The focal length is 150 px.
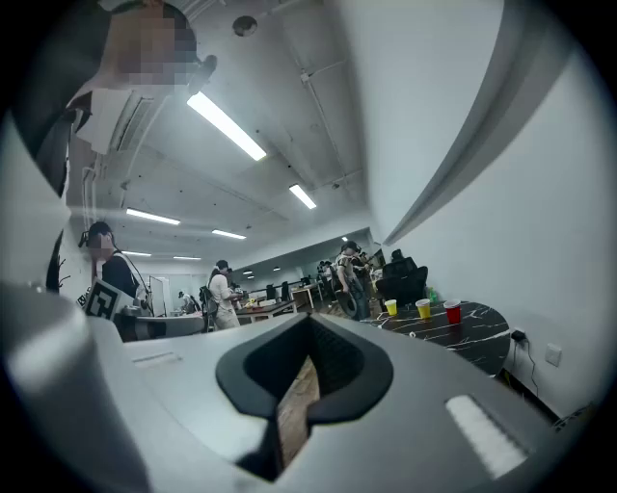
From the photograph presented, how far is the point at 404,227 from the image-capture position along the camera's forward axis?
7.143 ft

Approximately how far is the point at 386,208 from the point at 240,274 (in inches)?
222.11

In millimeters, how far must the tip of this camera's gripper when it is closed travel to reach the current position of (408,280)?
1467

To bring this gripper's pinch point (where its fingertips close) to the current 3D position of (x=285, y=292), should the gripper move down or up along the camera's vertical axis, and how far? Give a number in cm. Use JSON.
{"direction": "down", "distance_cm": 158.7}

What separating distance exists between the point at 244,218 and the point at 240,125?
3.339 meters

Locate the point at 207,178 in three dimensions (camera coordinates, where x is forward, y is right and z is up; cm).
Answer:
(252.9, -221.2, 131.6)

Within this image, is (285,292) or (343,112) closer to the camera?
(343,112)

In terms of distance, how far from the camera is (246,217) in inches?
172.25

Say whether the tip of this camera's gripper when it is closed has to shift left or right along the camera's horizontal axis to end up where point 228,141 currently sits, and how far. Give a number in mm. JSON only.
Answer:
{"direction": "left", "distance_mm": 1393}

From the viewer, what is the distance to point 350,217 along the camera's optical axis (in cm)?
455.8

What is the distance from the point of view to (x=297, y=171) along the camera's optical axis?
10.038 ft

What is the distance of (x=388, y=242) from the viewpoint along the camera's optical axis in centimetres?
355.9

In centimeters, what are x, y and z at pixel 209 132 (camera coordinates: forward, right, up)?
(165.0, -160.0, 169.1)

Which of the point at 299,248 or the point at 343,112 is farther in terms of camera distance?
the point at 299,248

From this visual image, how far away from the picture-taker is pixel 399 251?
2.854 meters

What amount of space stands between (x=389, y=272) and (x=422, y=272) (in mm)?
324

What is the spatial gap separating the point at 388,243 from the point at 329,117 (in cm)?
324.4

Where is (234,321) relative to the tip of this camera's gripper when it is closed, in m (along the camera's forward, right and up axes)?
(1.763, -1.168, -1.168)

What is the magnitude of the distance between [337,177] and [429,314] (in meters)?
3.497

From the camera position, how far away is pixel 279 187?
3451 millimetres

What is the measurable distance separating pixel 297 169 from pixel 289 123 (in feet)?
3.679

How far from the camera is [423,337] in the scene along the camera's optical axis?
428 mm

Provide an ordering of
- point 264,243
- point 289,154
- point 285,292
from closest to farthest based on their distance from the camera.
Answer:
point 289,154
point 285,292
point 264,243

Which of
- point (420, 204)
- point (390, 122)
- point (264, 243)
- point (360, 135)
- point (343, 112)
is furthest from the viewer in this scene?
point (264, 243)

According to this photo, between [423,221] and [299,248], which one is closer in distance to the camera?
[423,221]

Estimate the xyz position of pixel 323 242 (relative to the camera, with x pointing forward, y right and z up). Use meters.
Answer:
(4.810, 0.371, -0.049)

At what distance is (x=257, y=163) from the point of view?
8.490 ft
